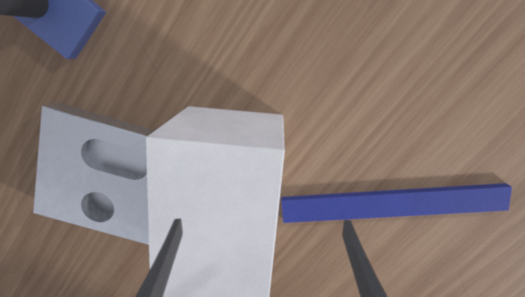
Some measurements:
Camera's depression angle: 72°
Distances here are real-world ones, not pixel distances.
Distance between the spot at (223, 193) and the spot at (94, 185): 0.119 m
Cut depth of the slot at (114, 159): 0.009 m
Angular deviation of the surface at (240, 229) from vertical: 90°
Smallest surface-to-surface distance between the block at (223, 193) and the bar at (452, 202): 0.005 m
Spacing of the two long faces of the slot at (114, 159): 0.022 m
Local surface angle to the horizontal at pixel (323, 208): 0°
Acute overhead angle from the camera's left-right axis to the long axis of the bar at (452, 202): 5°
